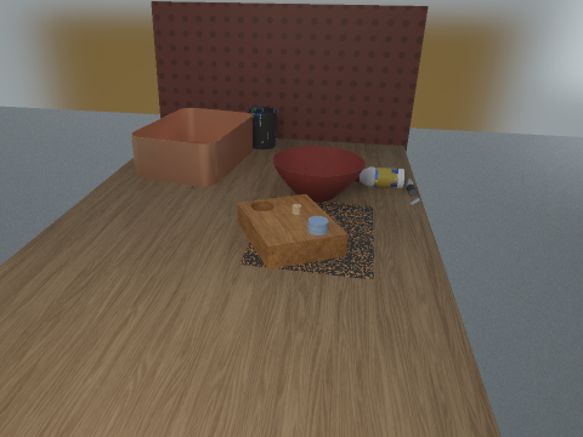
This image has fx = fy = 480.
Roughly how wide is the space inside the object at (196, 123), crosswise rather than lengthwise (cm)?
25
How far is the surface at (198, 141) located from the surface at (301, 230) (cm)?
79
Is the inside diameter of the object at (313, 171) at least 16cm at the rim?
yes
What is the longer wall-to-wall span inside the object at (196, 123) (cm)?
35
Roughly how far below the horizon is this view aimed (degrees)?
26
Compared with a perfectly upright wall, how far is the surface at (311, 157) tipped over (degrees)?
31
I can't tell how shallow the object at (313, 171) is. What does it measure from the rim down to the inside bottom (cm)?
9
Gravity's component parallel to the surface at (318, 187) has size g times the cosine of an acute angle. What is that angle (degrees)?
35
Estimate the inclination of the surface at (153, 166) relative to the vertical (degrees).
0
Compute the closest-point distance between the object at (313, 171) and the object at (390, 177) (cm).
3
